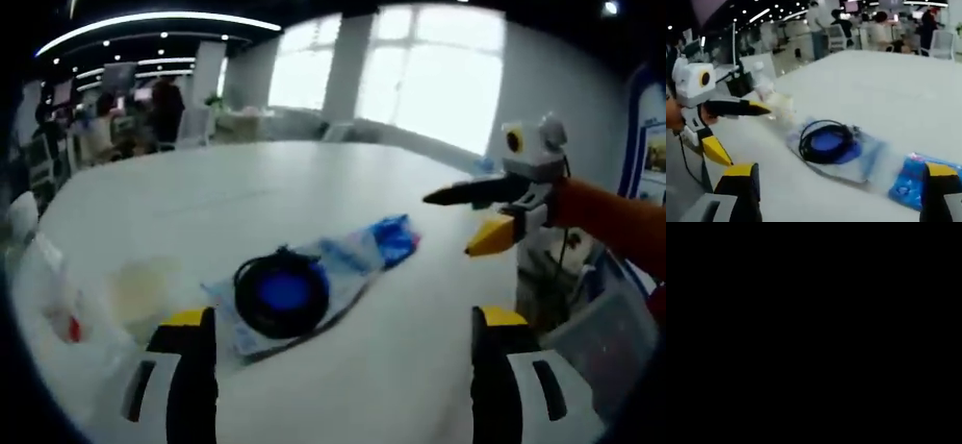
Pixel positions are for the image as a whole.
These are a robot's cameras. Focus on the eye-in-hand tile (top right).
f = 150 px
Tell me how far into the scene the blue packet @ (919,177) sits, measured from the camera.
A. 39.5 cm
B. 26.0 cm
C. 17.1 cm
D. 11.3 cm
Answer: C. 17.1 cm
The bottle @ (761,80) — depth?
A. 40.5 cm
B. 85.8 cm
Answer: A. 40.5 cm
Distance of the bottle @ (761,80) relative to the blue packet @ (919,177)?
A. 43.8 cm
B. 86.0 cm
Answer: A. 43.8 cm
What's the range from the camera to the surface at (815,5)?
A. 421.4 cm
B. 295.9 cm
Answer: B. 295.9 cm
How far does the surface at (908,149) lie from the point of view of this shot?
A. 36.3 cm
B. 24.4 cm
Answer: B. 24.4 cm
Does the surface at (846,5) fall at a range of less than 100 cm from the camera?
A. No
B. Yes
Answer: A. No
